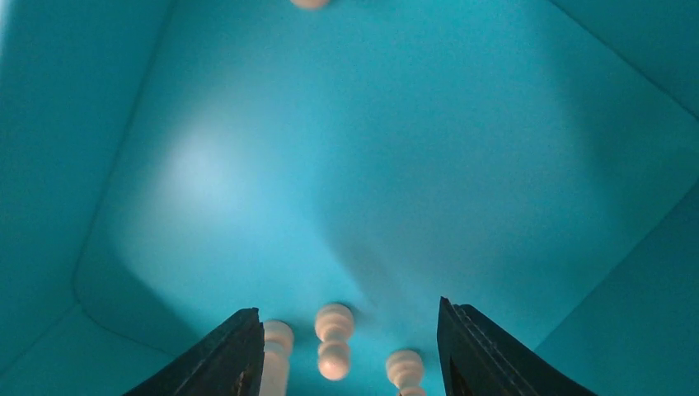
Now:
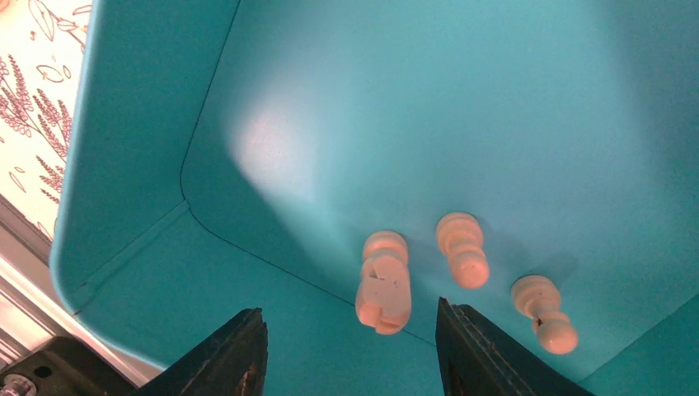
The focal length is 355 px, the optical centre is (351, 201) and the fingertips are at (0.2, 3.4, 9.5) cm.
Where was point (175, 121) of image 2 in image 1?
[64, 236]
